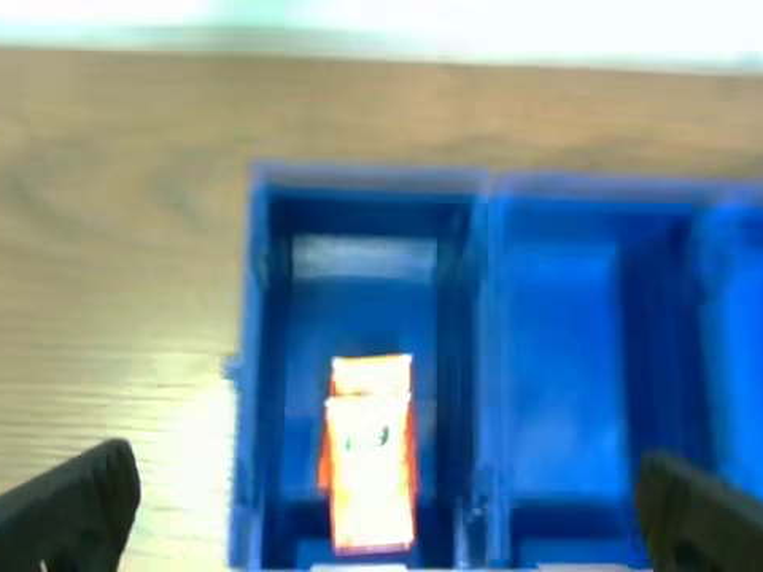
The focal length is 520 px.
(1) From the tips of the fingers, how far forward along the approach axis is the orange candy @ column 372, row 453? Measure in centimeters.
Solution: Roughly 9.4 centimeters ahead of the tips.
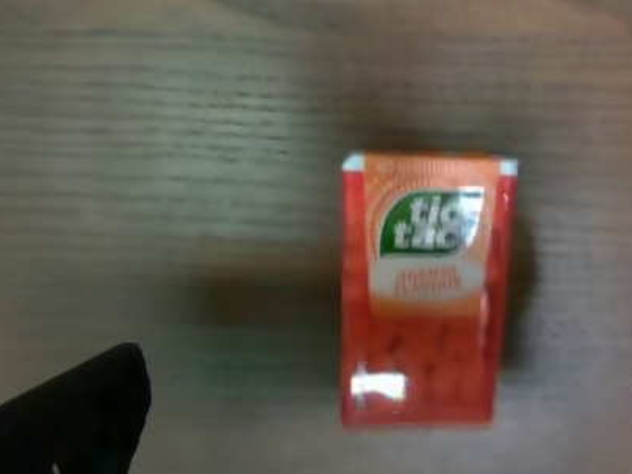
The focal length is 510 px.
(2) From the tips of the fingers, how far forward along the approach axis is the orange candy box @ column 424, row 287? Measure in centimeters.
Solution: Roughly 1.7 centimeters ahead of the tips.
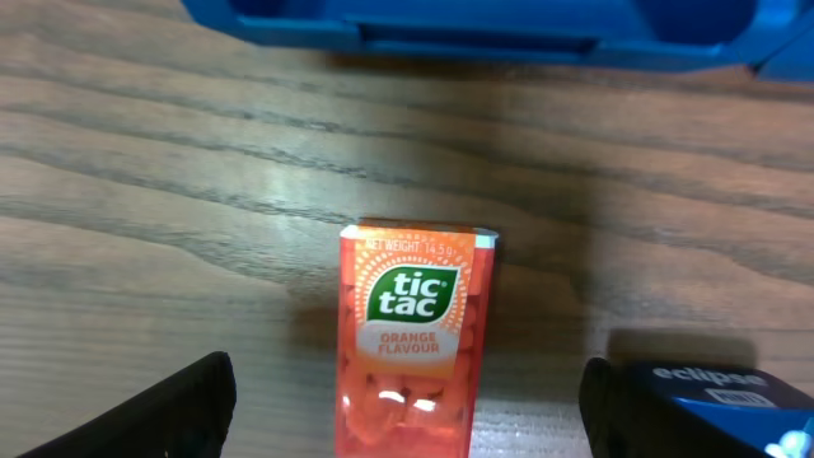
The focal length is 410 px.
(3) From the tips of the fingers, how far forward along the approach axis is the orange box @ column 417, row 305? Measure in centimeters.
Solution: Roughly 1.0 centimeters ahead of the tips.
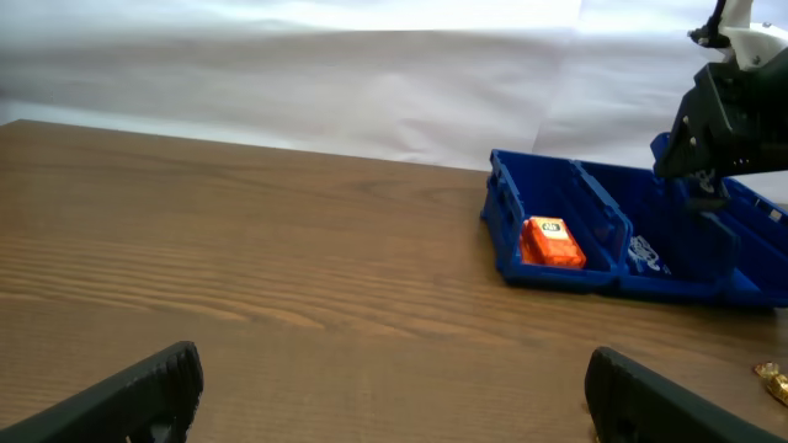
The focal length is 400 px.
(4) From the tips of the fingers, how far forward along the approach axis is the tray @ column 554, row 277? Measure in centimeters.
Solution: Roughly 24.7 centimeters ahead of the tips.
